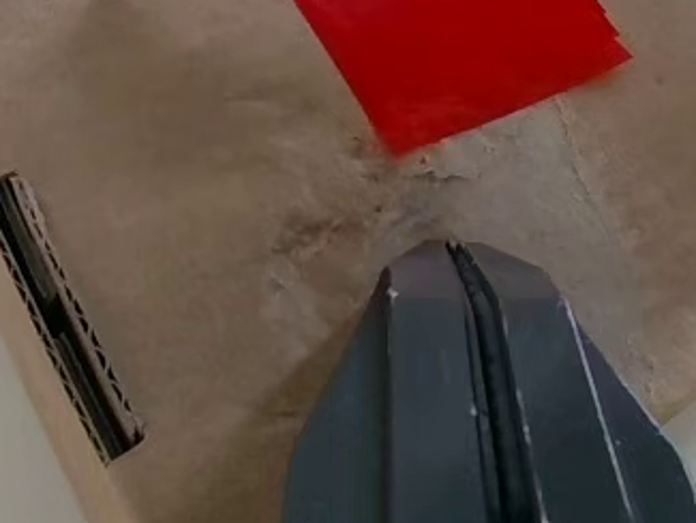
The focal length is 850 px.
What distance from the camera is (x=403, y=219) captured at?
0.355 ft

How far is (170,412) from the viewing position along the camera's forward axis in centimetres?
9.1

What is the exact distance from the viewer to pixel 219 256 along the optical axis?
0.331 feet

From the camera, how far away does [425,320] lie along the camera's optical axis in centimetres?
7.7

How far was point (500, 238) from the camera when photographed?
110 mm

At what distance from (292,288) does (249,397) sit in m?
0.014

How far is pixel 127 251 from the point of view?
9.9cm

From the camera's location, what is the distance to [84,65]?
109 mm

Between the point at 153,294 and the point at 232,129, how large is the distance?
0.025 metres

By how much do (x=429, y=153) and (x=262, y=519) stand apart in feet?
0.172

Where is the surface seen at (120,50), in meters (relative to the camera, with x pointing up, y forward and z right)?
(0.028, 0.112, -0.030)

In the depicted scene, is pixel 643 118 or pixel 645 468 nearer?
pixel 645 468

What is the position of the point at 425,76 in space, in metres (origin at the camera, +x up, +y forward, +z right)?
(0.027, 0.120, 0.011)

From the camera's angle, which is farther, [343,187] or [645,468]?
[343,187]

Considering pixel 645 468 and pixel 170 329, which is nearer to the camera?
pixel 645 468

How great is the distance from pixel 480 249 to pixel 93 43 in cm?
5.7

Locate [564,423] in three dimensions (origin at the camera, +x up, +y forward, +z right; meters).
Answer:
(-0.012, 0.064, 0.016)

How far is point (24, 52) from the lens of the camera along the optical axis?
0.109 metres

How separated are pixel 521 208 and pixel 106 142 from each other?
54 mm

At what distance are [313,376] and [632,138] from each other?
6.2 cm

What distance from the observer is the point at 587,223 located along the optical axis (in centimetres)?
11.4
